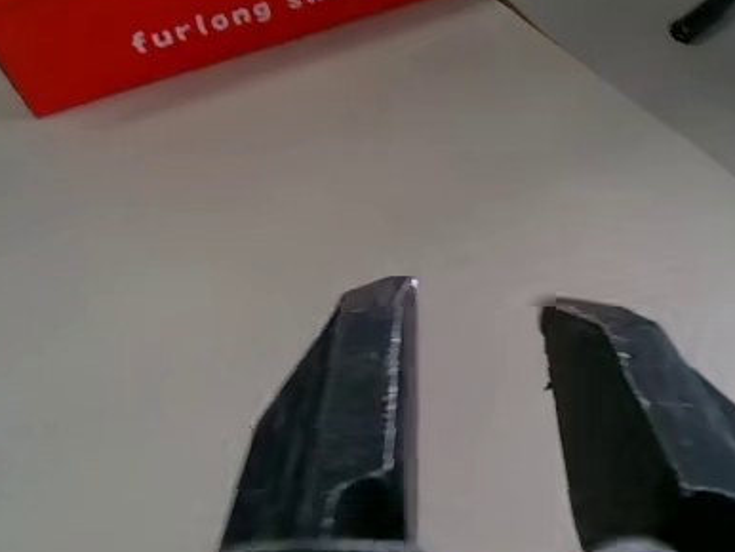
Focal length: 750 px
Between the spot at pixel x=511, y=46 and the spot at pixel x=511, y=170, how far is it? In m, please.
Just about 0.070 m.
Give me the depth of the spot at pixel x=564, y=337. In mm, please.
The spot at pixel x=564, y=337 sits about 93 mm away.
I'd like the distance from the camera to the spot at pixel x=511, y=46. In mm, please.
304 mm or so.
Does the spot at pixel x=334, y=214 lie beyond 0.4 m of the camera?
No
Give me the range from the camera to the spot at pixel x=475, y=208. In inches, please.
The spot at pixel x=475, y=208 sits about 10.0 in away.
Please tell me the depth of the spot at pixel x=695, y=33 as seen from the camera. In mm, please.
295 mm.
